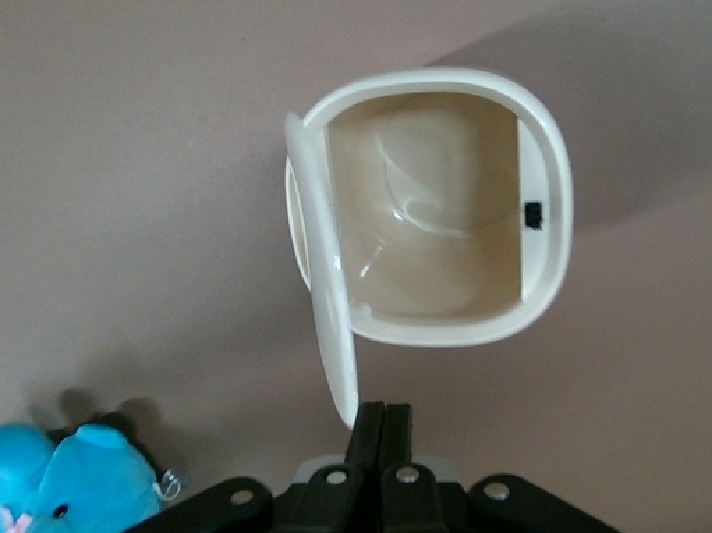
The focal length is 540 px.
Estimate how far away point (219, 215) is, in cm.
41.9
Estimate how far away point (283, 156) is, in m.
0.39
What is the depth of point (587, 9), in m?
0.33
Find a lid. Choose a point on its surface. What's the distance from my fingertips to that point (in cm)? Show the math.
Where the fingertips would meet: pixel (389, 417), depth: about 15.5 cm
Lid: pixel (325, 256), depth: about 22.0 cm
Ahead = object depth - fingertip depth = 22.0 - 15.5 = 6.5 cm
Right of the fingertips: about -3.0 cm
Down from the fingertips: about -4.4 cm
Total distance = sqrt(ahead^2 + right^2 + down^2) = sqrt(6.5^2 + (-3.0)^2 + (-4.4)^2) = 8.4 cm
